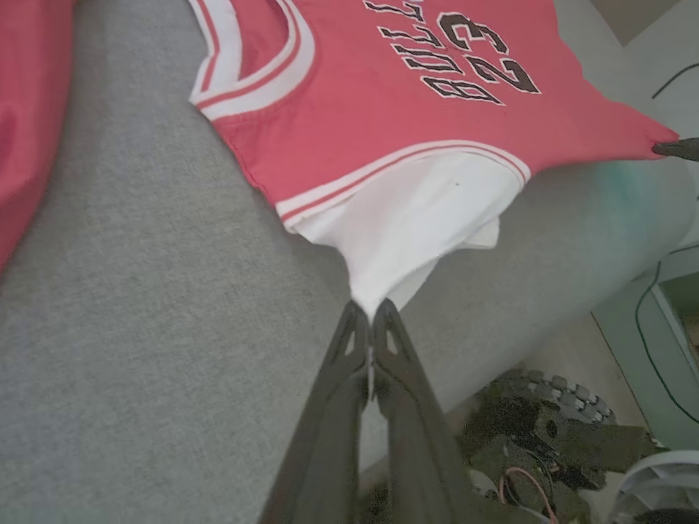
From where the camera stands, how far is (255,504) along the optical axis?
0.169 m

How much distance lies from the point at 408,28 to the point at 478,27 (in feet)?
0.316

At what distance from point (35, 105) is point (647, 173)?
2.035ft

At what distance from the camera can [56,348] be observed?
15.0 centimetres

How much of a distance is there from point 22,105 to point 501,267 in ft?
0.971

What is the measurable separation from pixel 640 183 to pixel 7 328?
0.611 m

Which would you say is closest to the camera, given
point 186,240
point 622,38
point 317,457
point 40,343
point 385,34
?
point 317,457

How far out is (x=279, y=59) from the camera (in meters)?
0.221

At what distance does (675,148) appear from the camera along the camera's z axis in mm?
332

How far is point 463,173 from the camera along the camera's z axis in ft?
0.567

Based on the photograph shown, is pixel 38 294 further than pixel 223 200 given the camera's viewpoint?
No

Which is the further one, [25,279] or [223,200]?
[223,200]

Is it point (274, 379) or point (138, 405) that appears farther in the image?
point (274, 379)

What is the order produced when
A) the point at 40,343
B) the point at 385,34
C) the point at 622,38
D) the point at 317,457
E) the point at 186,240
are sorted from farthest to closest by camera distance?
the point at 622,38, the point at 385,34, the point at 186,240, the point at 40,343, the point at 317,457

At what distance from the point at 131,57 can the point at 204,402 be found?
18.4cm

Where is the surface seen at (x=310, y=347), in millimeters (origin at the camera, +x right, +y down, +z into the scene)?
(-21, 48, 198)

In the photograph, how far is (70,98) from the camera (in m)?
0.176

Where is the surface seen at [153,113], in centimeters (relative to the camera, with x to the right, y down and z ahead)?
(-10.1, -7.7, 19.1)

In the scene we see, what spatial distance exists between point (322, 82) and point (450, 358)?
201 mm

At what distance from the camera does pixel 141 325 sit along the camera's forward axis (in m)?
0.165

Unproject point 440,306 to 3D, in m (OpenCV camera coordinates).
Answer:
(0.064, 0.031, 0.245)

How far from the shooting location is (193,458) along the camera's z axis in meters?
0.164

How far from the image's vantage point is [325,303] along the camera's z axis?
0.678 ft
